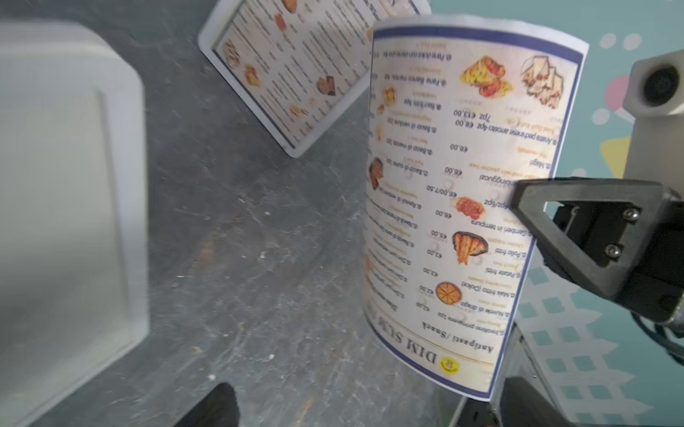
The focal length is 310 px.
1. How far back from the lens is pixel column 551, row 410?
0.072 m
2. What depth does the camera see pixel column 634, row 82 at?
0.190 m
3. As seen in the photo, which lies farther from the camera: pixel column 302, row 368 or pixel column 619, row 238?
Pixel column 302, row 368
